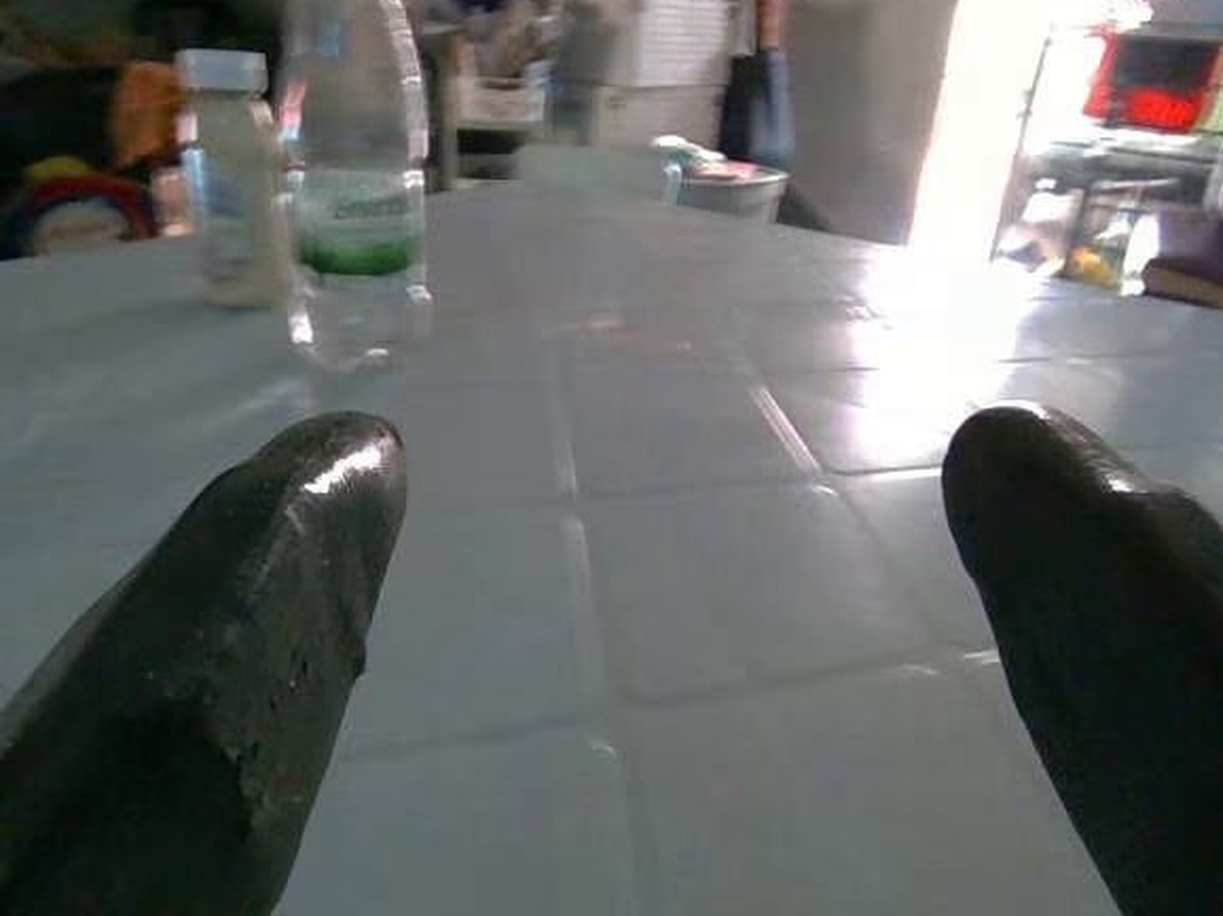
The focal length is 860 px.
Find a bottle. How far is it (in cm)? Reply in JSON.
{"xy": [352, 96], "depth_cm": 38.2}
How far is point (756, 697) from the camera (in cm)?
23.8
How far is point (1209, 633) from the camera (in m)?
0.064
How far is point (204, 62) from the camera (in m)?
0.460
